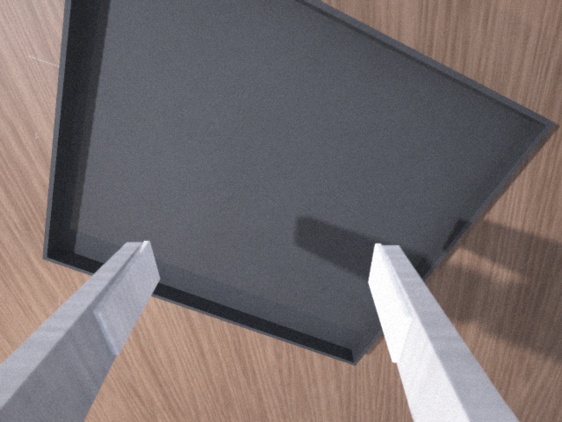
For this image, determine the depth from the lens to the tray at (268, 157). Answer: Around 15 cm.
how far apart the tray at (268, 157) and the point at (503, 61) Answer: Just about 11 cm.
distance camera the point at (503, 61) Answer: Around 13 cm.
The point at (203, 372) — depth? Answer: I'd estimate 22 cm.
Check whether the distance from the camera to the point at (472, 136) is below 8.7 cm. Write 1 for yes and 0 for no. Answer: 0
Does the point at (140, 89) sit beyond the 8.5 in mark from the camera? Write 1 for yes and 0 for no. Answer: 0
